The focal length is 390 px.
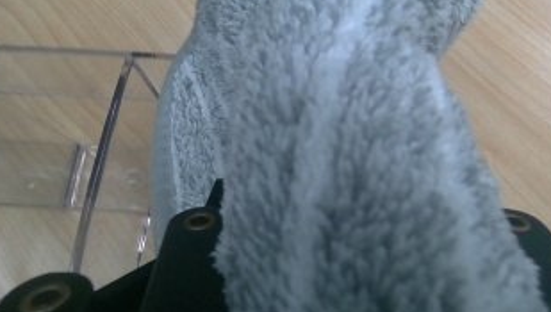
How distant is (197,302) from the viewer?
63 millimetres

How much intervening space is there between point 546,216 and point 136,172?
0.269 meters

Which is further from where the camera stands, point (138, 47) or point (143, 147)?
point (138, 47)

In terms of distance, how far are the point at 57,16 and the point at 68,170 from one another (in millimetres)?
122

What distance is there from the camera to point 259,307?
60mm

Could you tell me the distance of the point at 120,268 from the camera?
0.800 feet

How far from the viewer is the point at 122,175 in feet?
0.850

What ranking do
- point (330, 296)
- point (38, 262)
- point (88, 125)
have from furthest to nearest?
point (88, 125), point (38, 262), point (330, 296)

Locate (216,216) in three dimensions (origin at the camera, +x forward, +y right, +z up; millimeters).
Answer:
(87, -13, -13)

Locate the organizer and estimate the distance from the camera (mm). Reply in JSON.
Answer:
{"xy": [27, 127], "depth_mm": 270}

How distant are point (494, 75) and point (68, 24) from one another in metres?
0.317

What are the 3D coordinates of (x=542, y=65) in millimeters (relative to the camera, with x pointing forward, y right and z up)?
(272, 199, 67)

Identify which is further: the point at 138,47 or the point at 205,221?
the point at 138,47

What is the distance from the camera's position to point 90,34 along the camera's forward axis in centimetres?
28.9

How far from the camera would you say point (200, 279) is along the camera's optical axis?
0.068 m

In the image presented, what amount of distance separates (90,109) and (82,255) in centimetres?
9.7

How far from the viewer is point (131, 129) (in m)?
0.268

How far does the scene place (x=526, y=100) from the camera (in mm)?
265

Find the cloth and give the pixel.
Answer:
(348, 143)
